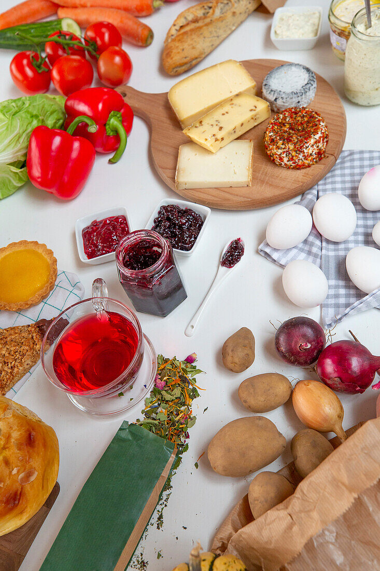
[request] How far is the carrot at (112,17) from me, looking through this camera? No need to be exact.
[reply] 961 millimeters.
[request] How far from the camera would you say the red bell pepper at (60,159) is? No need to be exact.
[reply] 800 millimeters.
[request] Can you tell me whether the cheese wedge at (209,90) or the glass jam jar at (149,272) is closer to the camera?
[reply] The glass jam jar.
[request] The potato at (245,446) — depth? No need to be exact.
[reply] 605 millimeters.
